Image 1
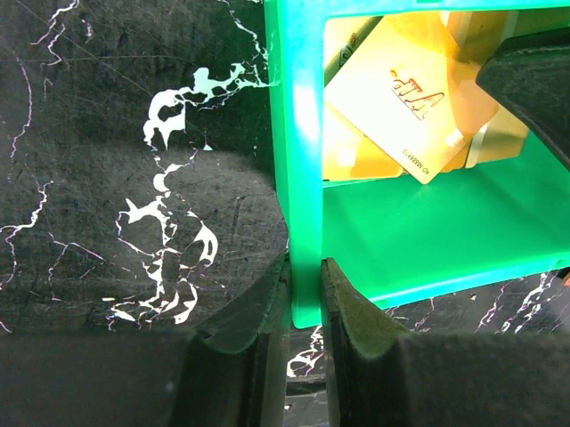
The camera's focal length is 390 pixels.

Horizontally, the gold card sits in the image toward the right.
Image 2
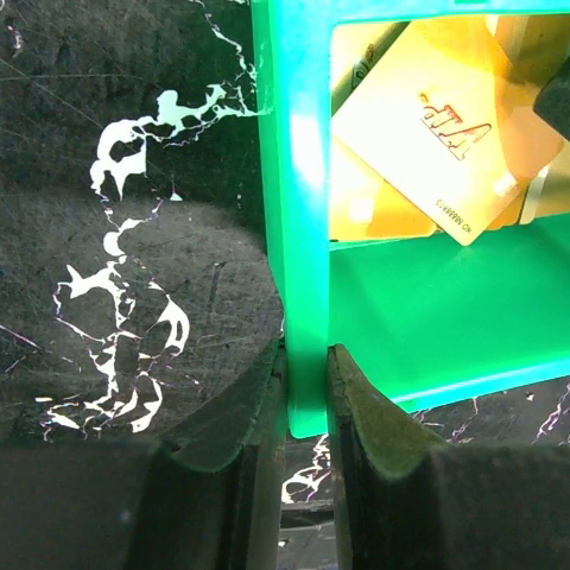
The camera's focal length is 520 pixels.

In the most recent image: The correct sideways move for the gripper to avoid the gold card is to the left.
